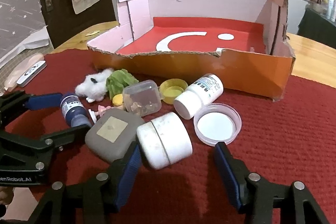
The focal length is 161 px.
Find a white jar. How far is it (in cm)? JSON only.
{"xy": [164, 140], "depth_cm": 10.2}
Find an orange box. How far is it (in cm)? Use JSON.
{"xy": [191, 66], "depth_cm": 15.5}
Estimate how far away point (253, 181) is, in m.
0.07
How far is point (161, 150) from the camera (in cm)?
10.2
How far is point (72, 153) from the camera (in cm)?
12.7
